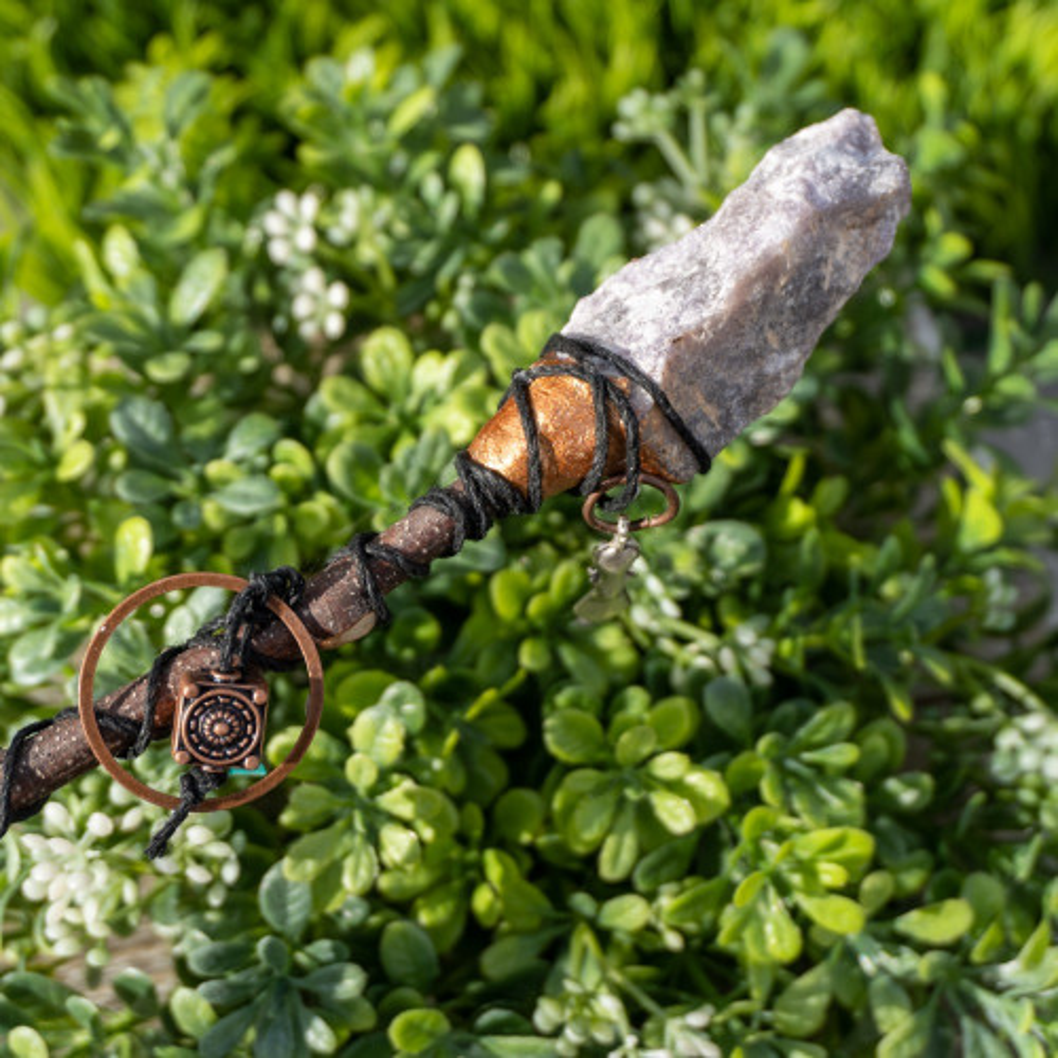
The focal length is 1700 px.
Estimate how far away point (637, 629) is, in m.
0.262
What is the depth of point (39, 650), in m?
0.242
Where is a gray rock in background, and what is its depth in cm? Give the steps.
Position in the image: (754, 284)
Edges: (640, 420), (881, 140)
Apparent size = sqrt((881 - 640)**2 + (420 - 140)**2) = 369 px
True size ~ 4.7 cm
Depth = focal length * true size / apparent size = 1700 * 4.7 / 369 = 21.7 cm
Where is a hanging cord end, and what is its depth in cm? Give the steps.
Position in the image: (189, 800)
Edges: (147, 858), (210, 771)
Apparent size = sqrt((210 - 147)**2 + (858 - 771)**2) = 107 px
True size ~ 1.3 cm
Depth = focal length * true size / apparent size = 1700 * 1.3 / 107 = 20.7 cm
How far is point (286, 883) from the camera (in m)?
0.231
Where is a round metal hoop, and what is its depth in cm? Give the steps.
Position in the image: (111, 629)
Edges: (79, 678), (322, 707)
Apparent size = sqrt((322 - 79)**2 + (707 - 678)**2) = 245 px
True size ~ 2.9 cm
Depth = focal length * true size / apparent size = 1700 * 2.9 / 245 = 20.1 cm
